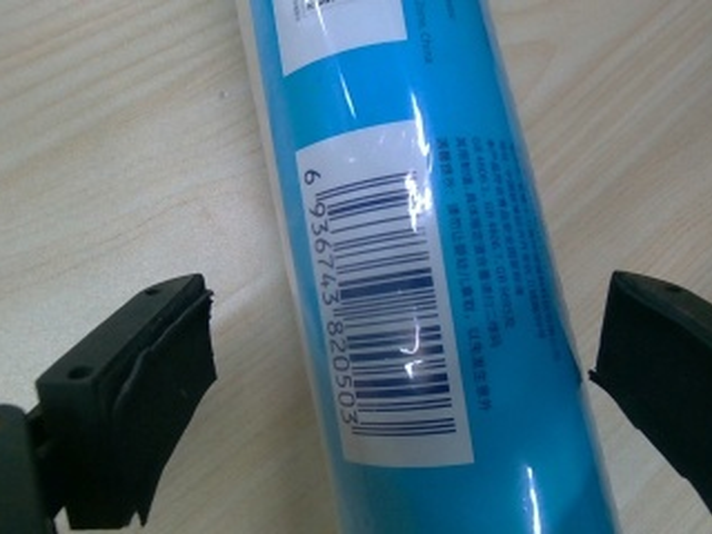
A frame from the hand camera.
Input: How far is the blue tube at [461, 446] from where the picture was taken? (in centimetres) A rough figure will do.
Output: 8 centimetres
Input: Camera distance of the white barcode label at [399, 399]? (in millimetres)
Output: 84 millimetres
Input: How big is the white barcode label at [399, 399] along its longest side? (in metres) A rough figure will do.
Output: 0.06 metres
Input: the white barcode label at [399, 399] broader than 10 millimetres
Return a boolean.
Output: true
